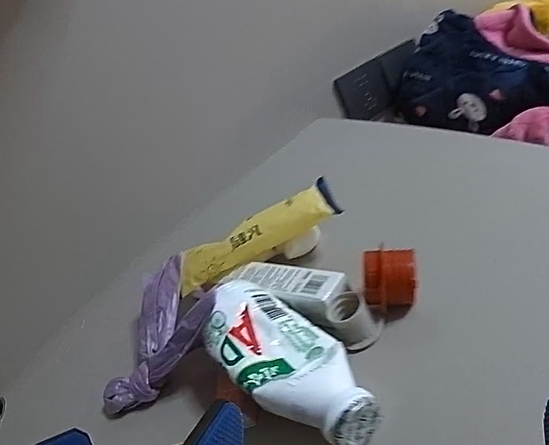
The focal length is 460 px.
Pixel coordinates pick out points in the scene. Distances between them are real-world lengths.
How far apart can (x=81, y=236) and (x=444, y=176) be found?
39.9 centimetres

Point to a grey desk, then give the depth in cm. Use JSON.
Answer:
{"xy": [539, 258], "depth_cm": 25.2}

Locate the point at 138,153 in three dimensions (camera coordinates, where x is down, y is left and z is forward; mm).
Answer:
(-83, 163, 516)

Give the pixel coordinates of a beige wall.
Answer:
[23,45]

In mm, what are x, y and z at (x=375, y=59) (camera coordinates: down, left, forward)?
(-250, -139, 644)

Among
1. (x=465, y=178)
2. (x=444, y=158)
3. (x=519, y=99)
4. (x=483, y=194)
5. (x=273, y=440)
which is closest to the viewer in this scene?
(x=273, y=440)

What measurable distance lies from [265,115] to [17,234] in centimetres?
34.2

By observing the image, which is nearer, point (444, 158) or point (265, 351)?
point (265, 351)

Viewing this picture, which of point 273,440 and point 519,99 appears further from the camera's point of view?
point 519,99

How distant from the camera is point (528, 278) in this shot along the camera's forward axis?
24.5 centimetres

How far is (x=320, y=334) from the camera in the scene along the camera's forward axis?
0.26 metres

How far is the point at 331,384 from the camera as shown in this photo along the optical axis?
21.4cm

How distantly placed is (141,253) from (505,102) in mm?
487

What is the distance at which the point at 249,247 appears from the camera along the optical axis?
34.6cm

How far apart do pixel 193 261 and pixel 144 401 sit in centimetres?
11.5

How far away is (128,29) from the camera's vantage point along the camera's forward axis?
1.533 ft

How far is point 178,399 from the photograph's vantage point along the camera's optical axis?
31.1cm

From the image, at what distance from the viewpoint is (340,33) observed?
0.61 m

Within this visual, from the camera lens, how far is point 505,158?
35.7 cm
